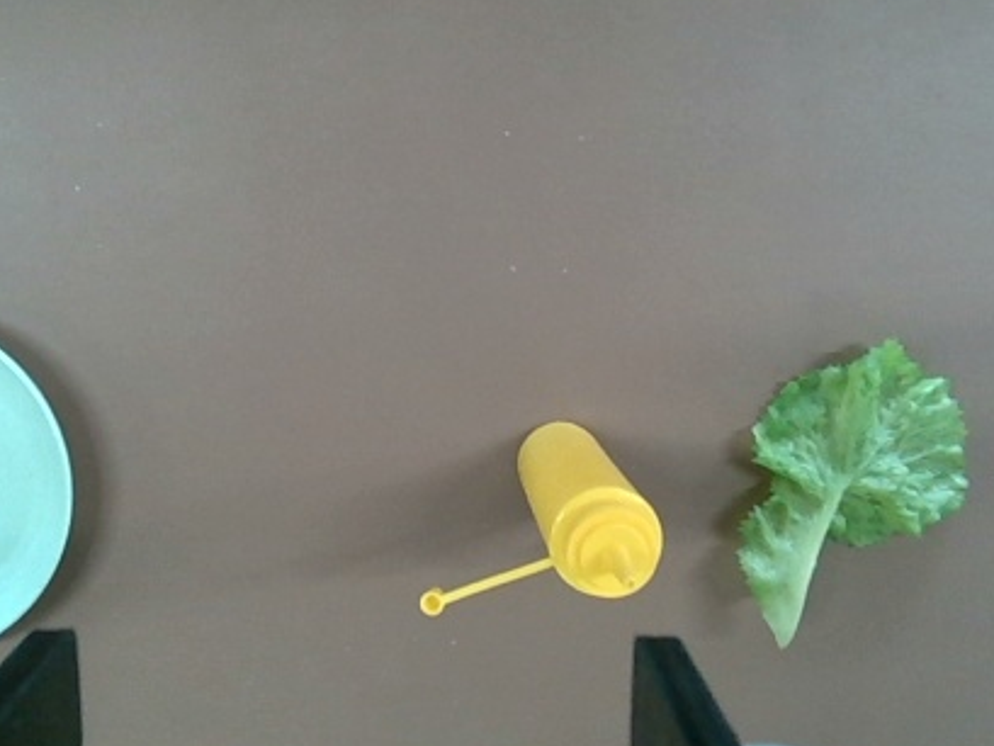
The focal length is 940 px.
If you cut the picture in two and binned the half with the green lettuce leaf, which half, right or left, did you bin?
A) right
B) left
A
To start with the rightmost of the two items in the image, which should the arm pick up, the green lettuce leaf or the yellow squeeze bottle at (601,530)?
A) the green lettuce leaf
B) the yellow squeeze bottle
A
